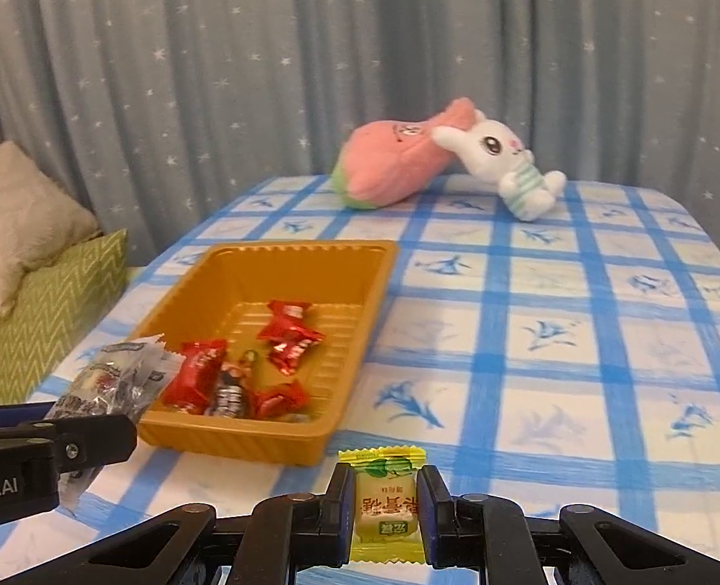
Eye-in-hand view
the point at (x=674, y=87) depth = 72.0cm
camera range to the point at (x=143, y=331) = 39.9cm
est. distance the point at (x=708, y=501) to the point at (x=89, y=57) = 142.6cm
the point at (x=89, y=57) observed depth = 99.3cm
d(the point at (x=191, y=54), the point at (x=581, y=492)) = 107.6cm
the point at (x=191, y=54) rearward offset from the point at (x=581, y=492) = 65.6cm
